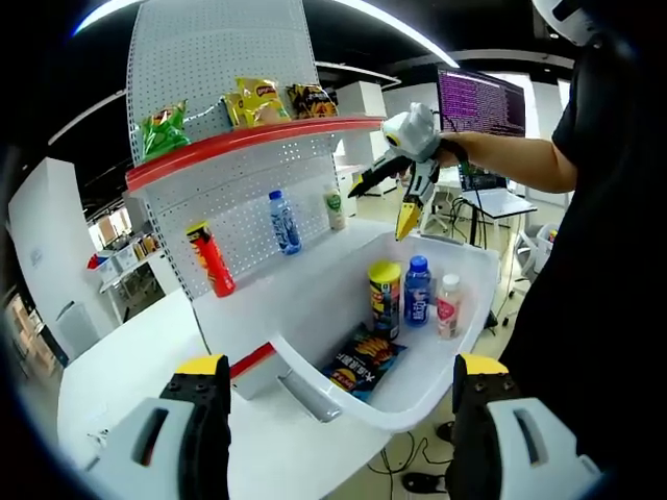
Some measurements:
The direct distance between the dark chip bag at column 363, row 364 and the small green-label bottle at column 335, row 208 works out to 53.6 cm.
The direct distance between the red chip can at column 214, row 269 and the white shopping basket at column 474, row 276 works out to 63.7 cm.
The direct distance between the small pale bottle at column 448, row 305 and the blue-cap bottle at column 417, row 291 works out to 8.1 cm.
The direct distance between the surface at column 496, row 176 and the yellow-lidded chip can at column 383, row 299 works out to 99.4 cm.
The direct distance between the surface at column 269, row 266 and the surface at column 444, row 279 works out to 50.2 cm.
The direct distance between the surface at column 316, row 256 and the surface at column 470, row 220 works out to 290.0 cm.
The small green-label bottle at column 335, row 208 appears at a camera distance of 78.1 cm.
The dark chip bag at column 363, row 364 lies at roughly 42.9 cm from the camera.
